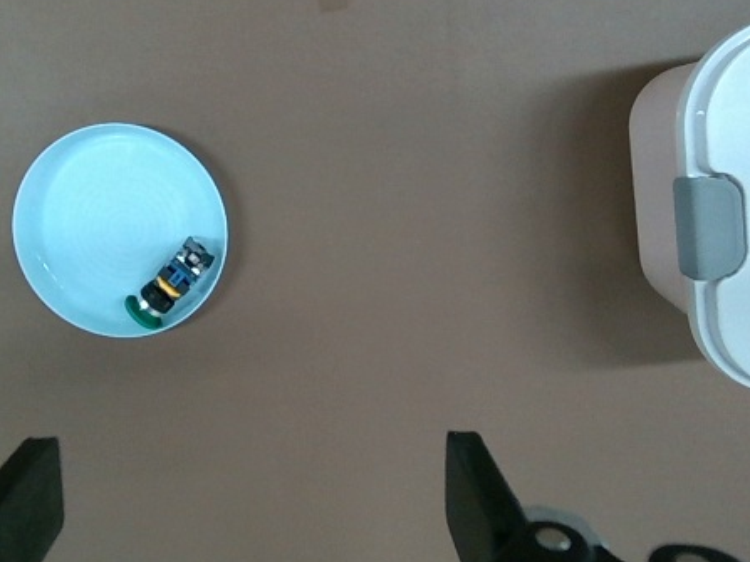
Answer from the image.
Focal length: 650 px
| the light blue plate @ [84, 218] measured width (centimetres) | 18.7 |
| the green cap @ [168, 282] distance from viewpoint (centimetres) | 53.5 |
